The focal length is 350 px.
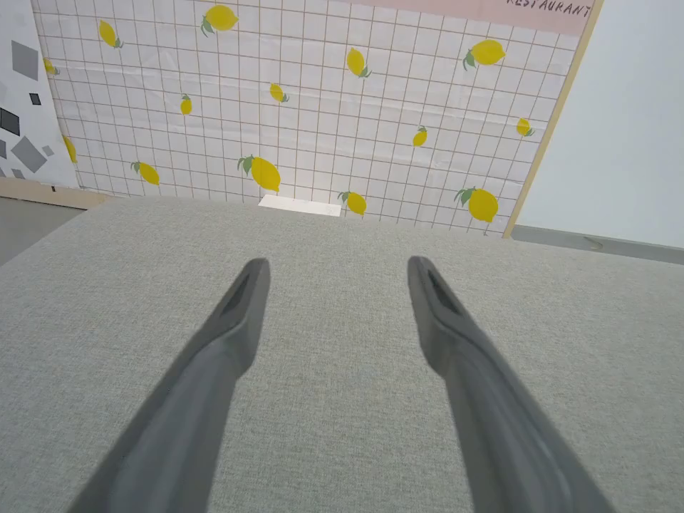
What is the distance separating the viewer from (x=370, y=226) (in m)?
0.439

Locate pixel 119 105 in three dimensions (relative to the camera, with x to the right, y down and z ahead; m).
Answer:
(-0.586, -0.397, 0.861)

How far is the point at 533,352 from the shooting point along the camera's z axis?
0.897 feet

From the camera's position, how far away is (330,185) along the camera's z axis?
95.1 cm

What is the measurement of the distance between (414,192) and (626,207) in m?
0.738

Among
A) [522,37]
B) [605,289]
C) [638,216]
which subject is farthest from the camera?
[638,216]

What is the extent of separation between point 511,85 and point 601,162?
0.484 m

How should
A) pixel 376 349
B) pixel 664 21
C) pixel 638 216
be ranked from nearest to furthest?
pixel 376 349 < pixel 664 21 < pixel 638 216

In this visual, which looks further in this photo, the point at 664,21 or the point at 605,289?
the point at 664,21

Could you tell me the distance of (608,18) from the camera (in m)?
0.851

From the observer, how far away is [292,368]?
23.7cm

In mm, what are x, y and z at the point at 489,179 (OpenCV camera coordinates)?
(381, -200, 914)

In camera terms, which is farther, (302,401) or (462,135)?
(462,135)

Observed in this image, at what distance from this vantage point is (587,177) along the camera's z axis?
1.081m

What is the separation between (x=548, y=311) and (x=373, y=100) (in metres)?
0.665

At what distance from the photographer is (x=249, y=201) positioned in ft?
3.233

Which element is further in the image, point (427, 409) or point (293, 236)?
point (293, 236)

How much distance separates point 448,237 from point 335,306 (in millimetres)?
212

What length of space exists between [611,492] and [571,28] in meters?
0.878

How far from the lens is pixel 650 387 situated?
25.8 centimetres

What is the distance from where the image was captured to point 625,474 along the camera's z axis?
20.2 cm

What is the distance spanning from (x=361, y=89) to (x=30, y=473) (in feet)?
2.779

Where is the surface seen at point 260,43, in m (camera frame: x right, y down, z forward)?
(-0.186, -0.489, 0.764)
